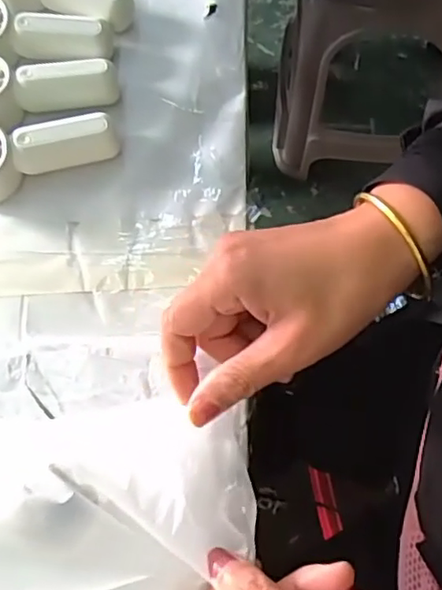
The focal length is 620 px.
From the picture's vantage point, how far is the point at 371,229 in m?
0.295

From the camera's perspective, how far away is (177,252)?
15.54 inches

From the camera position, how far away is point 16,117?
1.383ft

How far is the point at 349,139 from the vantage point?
3.583 feet

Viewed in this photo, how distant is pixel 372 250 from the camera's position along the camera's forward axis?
0.948ft

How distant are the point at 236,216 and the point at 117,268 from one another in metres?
0.083

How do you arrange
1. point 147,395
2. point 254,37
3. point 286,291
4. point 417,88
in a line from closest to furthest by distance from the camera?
point 286,291 → point 147,395 → point 417,88 → point 254,37

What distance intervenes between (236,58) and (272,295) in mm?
231

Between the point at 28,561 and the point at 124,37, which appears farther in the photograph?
the point at 124,37

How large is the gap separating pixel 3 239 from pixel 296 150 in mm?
851

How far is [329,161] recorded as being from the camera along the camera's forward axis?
1176 mm

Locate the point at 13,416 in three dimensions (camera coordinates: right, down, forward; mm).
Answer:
(-117, 69, 361)

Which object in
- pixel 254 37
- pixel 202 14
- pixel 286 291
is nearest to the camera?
pixel 286 291

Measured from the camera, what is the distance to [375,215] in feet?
0.990

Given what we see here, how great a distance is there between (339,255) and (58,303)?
0.614 ft

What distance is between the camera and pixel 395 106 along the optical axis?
125.1 centimetres

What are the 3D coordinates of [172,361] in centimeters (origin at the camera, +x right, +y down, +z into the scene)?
(-2.5, 3.5, 32.4)

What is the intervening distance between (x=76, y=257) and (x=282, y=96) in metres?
0.839

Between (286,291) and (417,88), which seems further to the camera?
(417,88)

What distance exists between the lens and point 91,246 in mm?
399

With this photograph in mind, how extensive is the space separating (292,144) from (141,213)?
0.806m

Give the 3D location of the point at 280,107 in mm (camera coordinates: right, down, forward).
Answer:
(114, -360, 1170)
